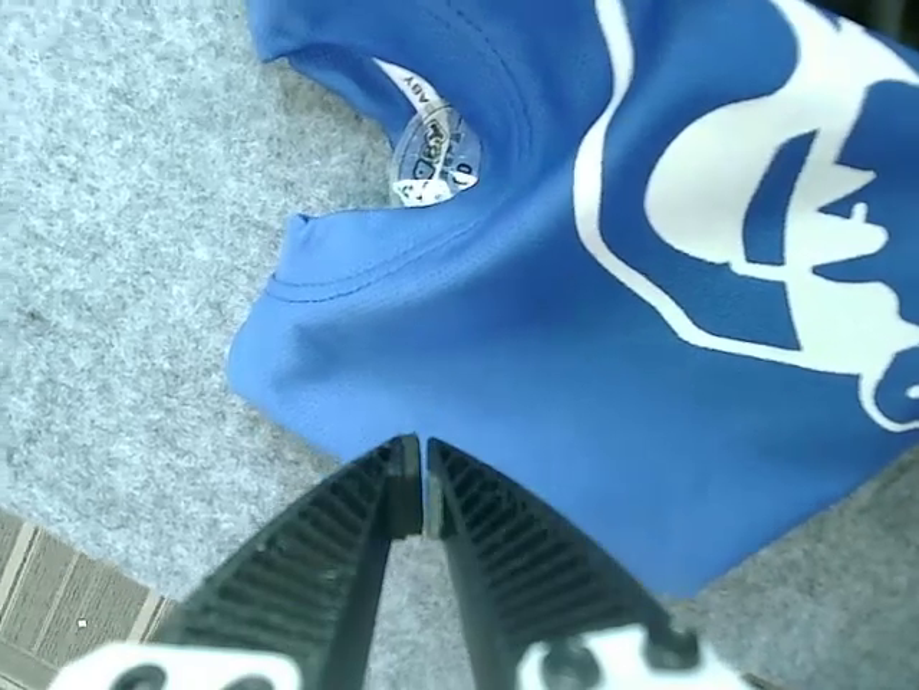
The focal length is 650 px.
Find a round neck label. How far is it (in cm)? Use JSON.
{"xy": [438, 151], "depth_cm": 17.6}
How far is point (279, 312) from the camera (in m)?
0.175
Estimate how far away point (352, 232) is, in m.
0.166
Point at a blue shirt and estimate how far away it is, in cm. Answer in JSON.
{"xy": [658, 319], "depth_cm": 15.5}
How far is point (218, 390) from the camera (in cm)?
22.3
